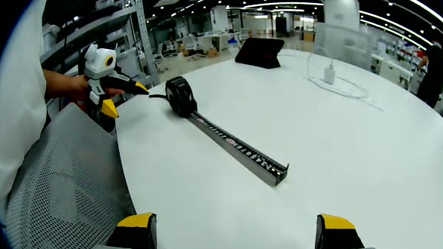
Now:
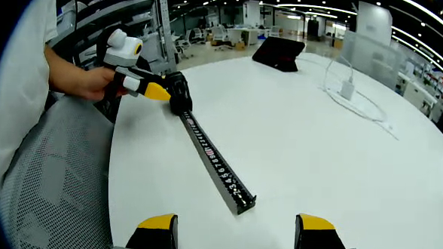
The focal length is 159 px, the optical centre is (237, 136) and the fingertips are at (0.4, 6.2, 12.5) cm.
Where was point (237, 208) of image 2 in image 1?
[275, 179]
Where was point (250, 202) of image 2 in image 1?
[283, 172]
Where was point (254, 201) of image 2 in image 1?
[286, 170]
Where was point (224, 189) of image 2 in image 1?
[256, 168]
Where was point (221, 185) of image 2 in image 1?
[252, 166]
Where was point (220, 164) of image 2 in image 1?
[245, 148]
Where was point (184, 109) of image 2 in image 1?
[190, 110]
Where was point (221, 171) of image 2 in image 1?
[249, 154]
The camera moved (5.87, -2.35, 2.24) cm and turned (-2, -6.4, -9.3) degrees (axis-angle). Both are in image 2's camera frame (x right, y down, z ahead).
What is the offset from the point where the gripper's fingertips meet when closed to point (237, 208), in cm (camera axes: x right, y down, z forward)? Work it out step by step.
Match in image 1: (275, 179)
Lens distortion: small
Corrected for the turn = (275, 179) rotated by (2, 6.4, 9.3) degrees = (287, 181)
Shift in x = 287 - 237 = 50 px
Pixels from centre = 287 - 237 = 50 px
Depth = (focal length * move right - pixels from centre * move ahead) / shift = (159 * 5.87 - 50 * 2.24) / 50 = (933.33 - 112) / 50 = 821.33 / 50 = 16.4 cm
Right of the camera ≈ 0.1 cm
Down from the camera ≈ 8.0 cm
Offset = (right, down, depth) - fingertips = (0.1, 8.0, 16.4) - (0.4, 6.2, 12.5) = (-0.3, 1.8, 3.9) cm
Would the fingertips close on that exact spot? no
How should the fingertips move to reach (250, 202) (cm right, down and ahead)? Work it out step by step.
Match in image 1: (283, 172)
Lens distortion: small
Corrected for the turn = (283, 172) rotated by (2, 6.4, 9.3) degrees = (296, 176)
Shift in x = 296 - 250 = 46 px
Pixels from centre = 296 - 237 = 59 px
Depth = (focal length * move right - pixels from centre * move ahead) / shift = (159 * 5.87 - 59 * 2.24) / 46 = (933.33 - 132.16) / 46 = 801.17 / 46 = 17.4 cm
Right of the camera ≈ 1.5 cm
Down from the camera ≈ 7.7 cm
Offset = (right, down, depth) - fingertips = (1.5, 7.7, 17.4) - (0.4, 6.2, 12.5) = (1.1, 1.5, 4.9) cm
Would the fingertips close on that exact spot? no
